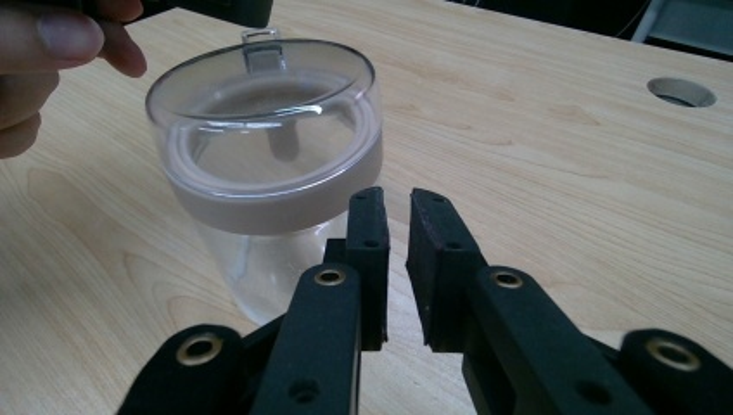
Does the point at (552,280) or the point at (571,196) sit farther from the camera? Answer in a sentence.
The point at (571,196) is the farther one.
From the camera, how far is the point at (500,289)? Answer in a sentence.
The depth is 6.8 cm.
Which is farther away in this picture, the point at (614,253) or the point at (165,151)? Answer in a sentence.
The point at (614,253) is the more distant one.
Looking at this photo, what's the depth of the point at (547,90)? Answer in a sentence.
I'd say 32.2 cm.
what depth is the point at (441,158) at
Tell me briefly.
26.4 cm from the camera.
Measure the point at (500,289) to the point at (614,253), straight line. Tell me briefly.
About 17.7 cm apart.
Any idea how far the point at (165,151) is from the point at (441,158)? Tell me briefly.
Looks like 18.4 cm.
